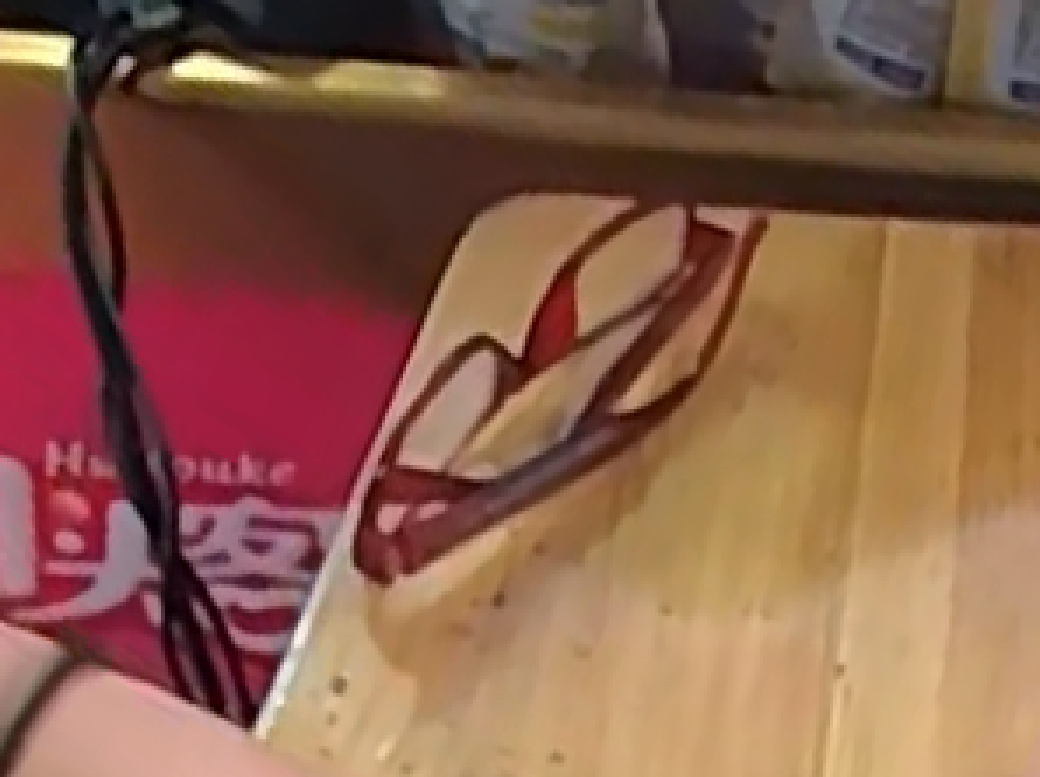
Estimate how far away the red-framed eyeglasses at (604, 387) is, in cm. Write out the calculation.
Opposite edges: (350, 565), (764, 219)
Actual span ≈ 11.3 cm
Span in pixels = √((764 − 350)² + (565 − 219)²) = 540 px
Focal length ≈ 2260 px
Distance from the camera = focal length × actual span ÷ span in pixels = 2260 × 11.3 ÷ 540 = 47.3 cm
